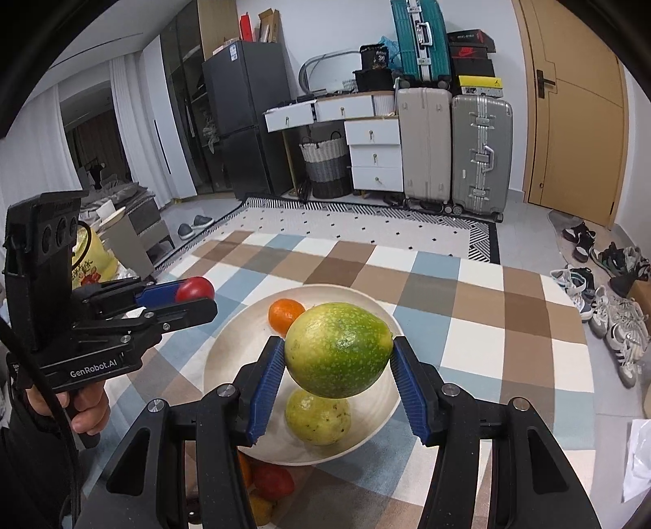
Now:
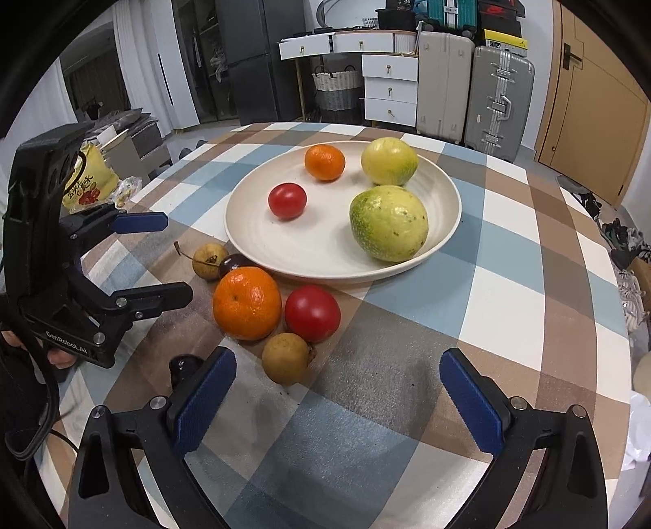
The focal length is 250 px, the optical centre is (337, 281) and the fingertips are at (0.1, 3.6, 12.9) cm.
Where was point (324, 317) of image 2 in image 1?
[282, 487]
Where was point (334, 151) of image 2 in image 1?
[294, 309]
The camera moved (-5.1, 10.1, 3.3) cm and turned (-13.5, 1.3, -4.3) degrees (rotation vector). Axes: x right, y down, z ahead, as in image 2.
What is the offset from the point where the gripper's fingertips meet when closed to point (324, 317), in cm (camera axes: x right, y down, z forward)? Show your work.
Same point in image 1: (282, 487)
Lens distortion: too large to triangulate
Depth ≈ 14.0 cm
Right of the camera = (x − centre x) × depth / focal length = (324 − 337) × 14.0 / 250 = -0.7 cm
Down from the camera = (y − centre y) × depth / focal length = (317 − 281) × 14.0 / 250 = 2.0 cm
From the fingertips = (right, down, depth) − fingertips = (-0.7, 2.0, 14.0) − (0.1, 3.6, 12.9) = (-0.8, -1.6, 1.1) cm
Between the fingers? maybe
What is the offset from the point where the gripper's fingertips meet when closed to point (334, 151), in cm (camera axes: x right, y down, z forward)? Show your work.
Same point in image 1: (294, 309)
Lens distortion: too large to triangulate
Depth ≈ 23.9 cm
Right of the camera ≈ -0.4 cm
Down from the camera ≈ -13.7 cm
From the fingertips = (right, down, depth) − fingertips = (-0.4, -13.7, 23.9) − (0.1, 3.6, 12.9) = (-0.5, -17.3, 11.0) cm
Between the fingers? no
